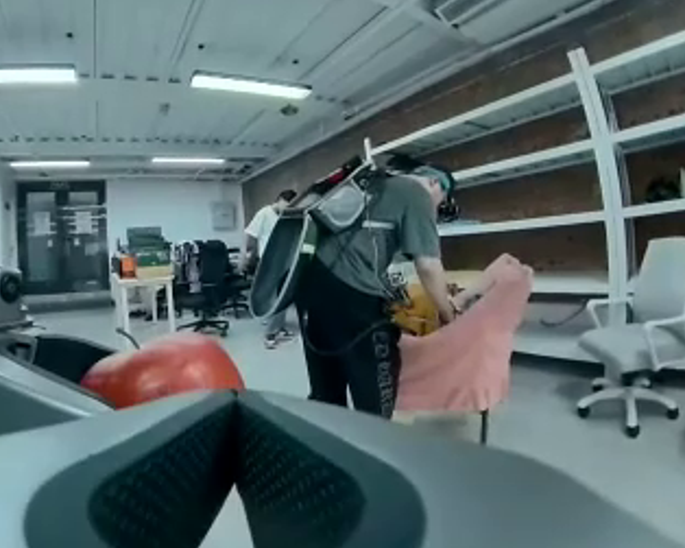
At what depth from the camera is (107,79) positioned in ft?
6.794

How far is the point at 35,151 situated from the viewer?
285.2 centimetres

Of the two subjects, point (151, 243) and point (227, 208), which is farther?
point (227, 208)

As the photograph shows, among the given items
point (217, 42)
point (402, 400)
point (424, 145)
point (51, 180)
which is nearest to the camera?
point (402, 400)

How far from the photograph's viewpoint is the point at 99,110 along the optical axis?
2549mm

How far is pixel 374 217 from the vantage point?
1.150 meters

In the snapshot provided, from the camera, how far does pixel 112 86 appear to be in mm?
2194

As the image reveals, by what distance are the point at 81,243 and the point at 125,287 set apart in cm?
188.2

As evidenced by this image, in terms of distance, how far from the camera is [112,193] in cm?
361.7

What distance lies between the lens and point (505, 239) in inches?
102.88

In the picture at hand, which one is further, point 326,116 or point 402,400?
point 326,116

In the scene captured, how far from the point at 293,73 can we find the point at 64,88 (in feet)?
7.222

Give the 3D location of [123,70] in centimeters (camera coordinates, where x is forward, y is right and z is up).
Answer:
(203.9, -177.1, 172.0)

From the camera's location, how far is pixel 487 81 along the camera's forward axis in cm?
248.4

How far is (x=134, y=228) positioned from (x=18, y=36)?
2.010m

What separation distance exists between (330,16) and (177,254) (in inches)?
134.40

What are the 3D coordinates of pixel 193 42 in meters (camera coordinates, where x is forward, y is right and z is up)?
(1.946, -1.041, 1.757)

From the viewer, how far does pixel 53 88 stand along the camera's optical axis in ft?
6.242

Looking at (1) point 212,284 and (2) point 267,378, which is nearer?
(2) point 267,378

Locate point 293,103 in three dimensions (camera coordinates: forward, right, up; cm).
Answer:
(330.2, -46.1, 184.7)

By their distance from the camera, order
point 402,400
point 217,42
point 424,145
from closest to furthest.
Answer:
point 402,400 < point 217,42 < point 424,145

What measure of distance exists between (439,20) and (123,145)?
12.785ft

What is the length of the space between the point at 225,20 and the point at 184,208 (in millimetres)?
2901
